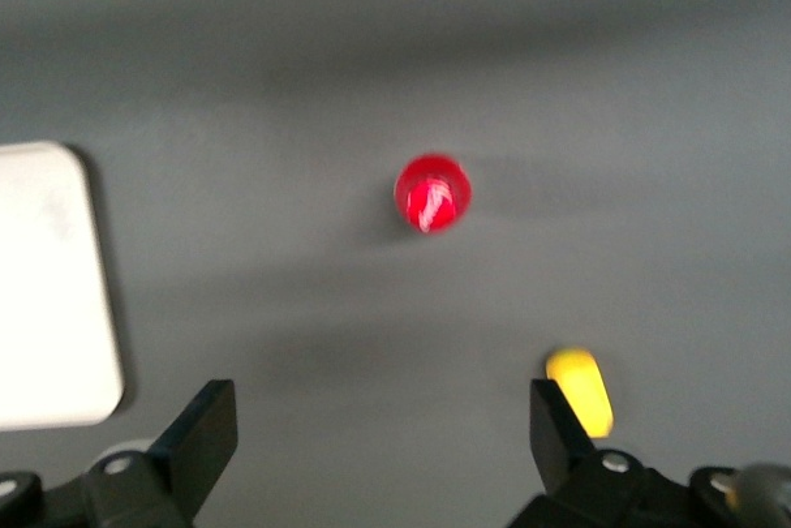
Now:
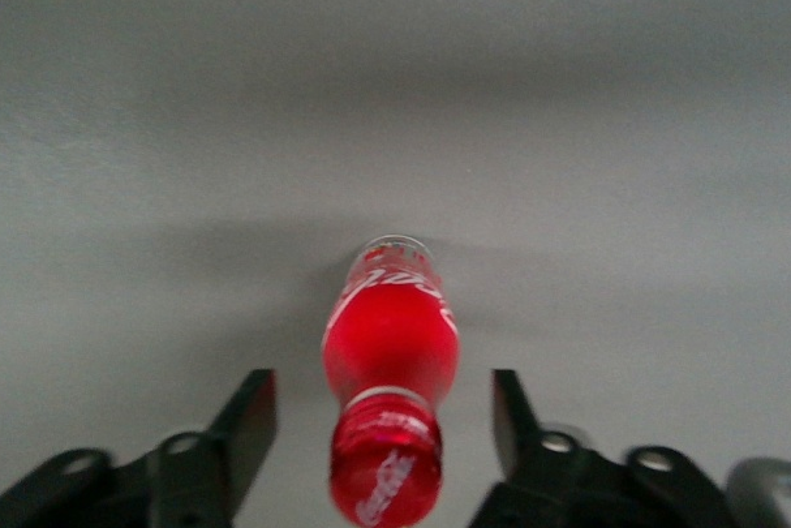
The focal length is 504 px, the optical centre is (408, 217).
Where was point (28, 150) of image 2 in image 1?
[197, 111]
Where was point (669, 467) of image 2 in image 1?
on the gripper
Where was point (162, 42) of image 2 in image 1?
[277, 36]
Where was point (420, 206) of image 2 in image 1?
[447, 131]
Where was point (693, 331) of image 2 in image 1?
[646, 210]
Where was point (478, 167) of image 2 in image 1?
[485, 103]
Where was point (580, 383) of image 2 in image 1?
[566, 250]
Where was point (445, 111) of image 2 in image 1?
[460, 66]
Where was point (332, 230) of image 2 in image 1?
[391, 151]
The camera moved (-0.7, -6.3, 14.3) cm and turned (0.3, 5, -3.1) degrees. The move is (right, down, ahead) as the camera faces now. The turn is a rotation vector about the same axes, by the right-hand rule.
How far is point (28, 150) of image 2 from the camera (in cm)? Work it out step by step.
Same point in image 1: (197, 111)
Lens distortion: small
Without the rotation = (197, 111) rotated by (-0.3, -5, 3.1) degrees = (150, 97)
Shift in x = 150 - 28 = 122 px
Pixels from centre = 150 - 408 = -258 px
Depth = (focal length * move right - pixels from centre * move ahead) / shift = (504 * (-0.7) - (-258) * 14.3) / 122 = (-352.8 - (-3689.4)) / 122 = 3336.6 / 122 = 27.3 cm
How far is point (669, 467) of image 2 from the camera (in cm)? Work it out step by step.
Same point in image 1: it moves with the camera, so can't triangulate
Depth by eye: about 9.1 cm
